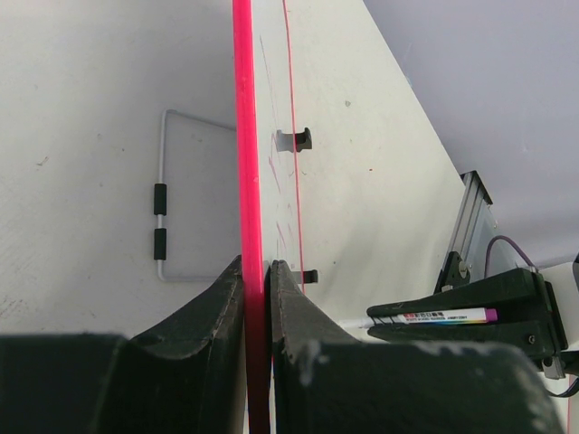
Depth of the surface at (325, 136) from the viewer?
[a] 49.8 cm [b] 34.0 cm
a

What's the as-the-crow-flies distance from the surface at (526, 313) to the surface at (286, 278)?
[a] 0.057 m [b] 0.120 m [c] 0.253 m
c

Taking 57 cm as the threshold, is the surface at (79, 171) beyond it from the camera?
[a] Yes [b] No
b

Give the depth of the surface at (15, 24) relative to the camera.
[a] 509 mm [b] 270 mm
b

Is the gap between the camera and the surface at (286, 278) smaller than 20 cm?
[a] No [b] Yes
b

